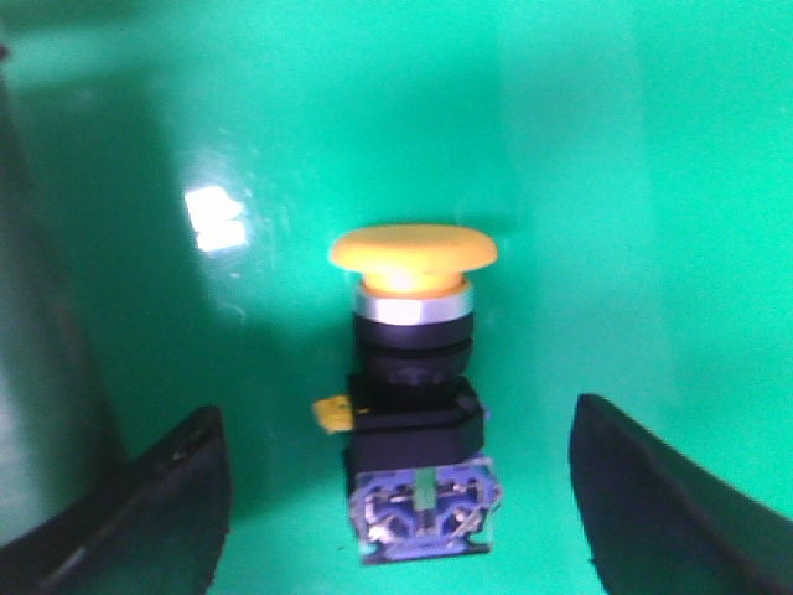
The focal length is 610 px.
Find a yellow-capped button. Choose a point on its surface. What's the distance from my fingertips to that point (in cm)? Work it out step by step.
Where the fingertips would meet: at (408, 450), depth ≈ 11.7 cm
Yellow-capped button: at (416, 260), depth ≈ 13.2 cm
Ahead = object depth - fingertip depth = 13.2 - 11.7 = 1.5 cm
Right of the fingertips ≈ 0.2 cm
Down from the fingertips ≈ -3.7 cm
Total distance = sqrt(ahead^2 + right^2 + down^2) = sqrt(1.5^2 + 0.2^2 + (-3.7)^2) = 4.0 cm
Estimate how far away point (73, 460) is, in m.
0.098
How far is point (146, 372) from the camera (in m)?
0.158
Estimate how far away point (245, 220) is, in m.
0.157
